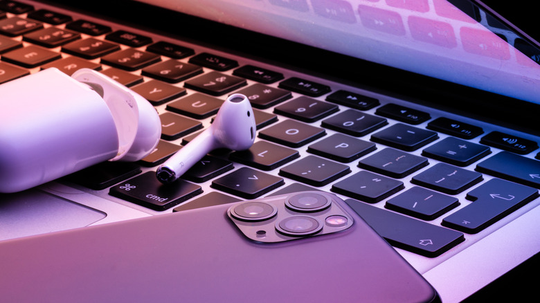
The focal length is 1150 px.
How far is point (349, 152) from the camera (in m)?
0.383
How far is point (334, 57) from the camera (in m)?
0.444
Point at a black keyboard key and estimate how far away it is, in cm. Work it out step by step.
Location: (408, 231)
Endpoints: (345, 200), (453, 246)
Size in pixels = √((453 − 345)² + (246 − 200)²) = 117 px
Physical size ≈ 3.4 cm
Depth = focal length × physical size / size in pixels = 1150 × 3.4 / 117 = 33.4 cm
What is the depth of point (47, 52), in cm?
46.1
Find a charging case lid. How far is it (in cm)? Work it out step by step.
Location: (126, 115)
Endpoints: (88, 68), (151, 151)
Size in pixels = √((151 − 88)² + (151 − 68)²) = 104 px
Physical size ≈ 3.4 cm
Depth = focal length × physical size / size in pixels = 1150 × 3.4 / 104 = 37.6 cm
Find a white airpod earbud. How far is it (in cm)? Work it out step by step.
Location: (214, 138)
Endpoints: (158, 179), (252, 109)
Size in pixels = √((252 − 158)² + (179 − 109)²) = 117 px
Physical size ≈ 3.9 cm
Depth = focal length × physical size / size in pixels = 1150 × 3.9 / 117 = 38.3 cm
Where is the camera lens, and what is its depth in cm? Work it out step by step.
Location: (253, 211)
Endpoints: (230, 212), (277, 210)
Size in pixels = √((277 − 230)² + (212 − 210)²) = 47 px
Physical size ≈ 1.3 cm
Depth = focal length × physical size / size in pixels = 1150 × 1.3 / 47 = 31.8 cm
